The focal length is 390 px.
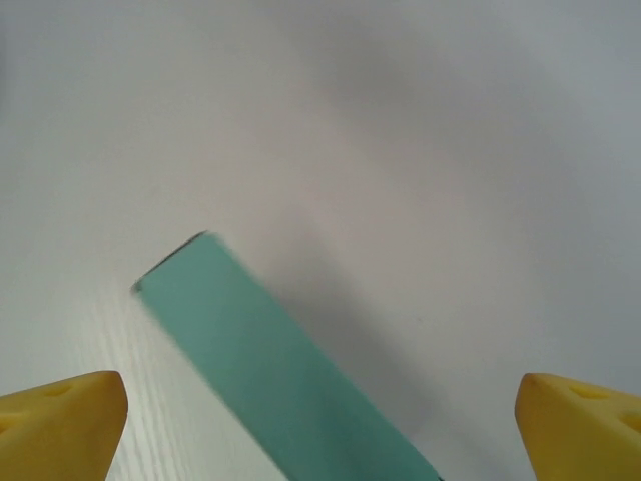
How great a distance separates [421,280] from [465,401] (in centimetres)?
8.3

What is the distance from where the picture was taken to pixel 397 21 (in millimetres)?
385

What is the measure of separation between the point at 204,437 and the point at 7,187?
253 mm

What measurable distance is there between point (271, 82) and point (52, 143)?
0.634 feet

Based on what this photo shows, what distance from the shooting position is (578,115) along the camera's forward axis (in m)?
0.336

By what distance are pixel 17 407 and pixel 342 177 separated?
264 mm

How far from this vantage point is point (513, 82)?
0.352m

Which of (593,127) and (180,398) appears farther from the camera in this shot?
(593,127)

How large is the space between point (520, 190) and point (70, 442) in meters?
0.319

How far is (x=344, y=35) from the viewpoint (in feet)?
1.238

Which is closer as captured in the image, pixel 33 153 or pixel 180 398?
pixel 180 398

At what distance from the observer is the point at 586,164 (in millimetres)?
316

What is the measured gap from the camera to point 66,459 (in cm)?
7.3

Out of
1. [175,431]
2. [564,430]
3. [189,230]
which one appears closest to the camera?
[564,430]

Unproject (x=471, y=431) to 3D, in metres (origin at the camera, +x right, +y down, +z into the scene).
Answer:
(0.092, 0.118, 0.239)

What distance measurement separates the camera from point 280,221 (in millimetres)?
296

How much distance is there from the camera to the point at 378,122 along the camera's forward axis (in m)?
0.334

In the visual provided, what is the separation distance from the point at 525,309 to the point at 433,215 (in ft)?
0.300

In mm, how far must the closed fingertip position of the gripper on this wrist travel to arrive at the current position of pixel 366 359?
170

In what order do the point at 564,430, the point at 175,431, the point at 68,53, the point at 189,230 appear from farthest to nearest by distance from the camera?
the point at 68,53, the point at 189,230, the point at 175,431, the point at 564,430

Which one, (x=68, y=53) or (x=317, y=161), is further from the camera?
(x=68, y=53)

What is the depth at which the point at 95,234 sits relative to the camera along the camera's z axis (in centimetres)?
29.1

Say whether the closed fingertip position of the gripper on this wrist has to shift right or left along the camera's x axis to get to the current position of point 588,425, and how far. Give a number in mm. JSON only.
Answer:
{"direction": "right", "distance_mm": 48}

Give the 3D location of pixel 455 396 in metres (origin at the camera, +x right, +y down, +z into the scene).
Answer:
(0.085, 0.100, 0.248)

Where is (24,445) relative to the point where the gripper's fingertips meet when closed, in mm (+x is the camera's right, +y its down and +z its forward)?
(-50, -2, -30)

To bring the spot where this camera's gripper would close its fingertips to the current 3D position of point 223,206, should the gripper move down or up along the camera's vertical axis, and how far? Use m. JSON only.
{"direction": "up", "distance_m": 0.061}

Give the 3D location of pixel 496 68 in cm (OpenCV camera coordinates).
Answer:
(16.1, -15.8, 35.9)
